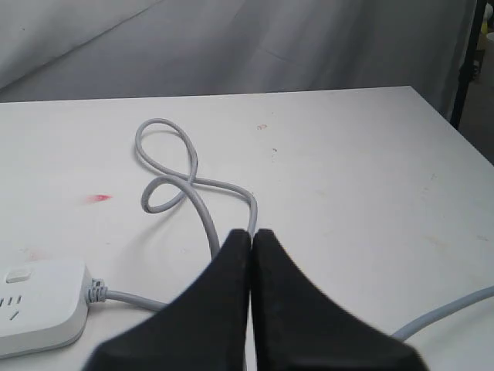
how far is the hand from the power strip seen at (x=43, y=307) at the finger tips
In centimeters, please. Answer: about 22.8 cm
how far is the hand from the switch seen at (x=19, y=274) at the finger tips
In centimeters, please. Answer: about 26.4 cm
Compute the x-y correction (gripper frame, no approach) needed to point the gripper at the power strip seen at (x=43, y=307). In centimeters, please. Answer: 14.7 cm to the left, 11.8 cm down
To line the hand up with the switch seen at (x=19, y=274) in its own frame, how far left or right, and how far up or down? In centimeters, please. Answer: 18.0 cm to the left, 11.2 cm down
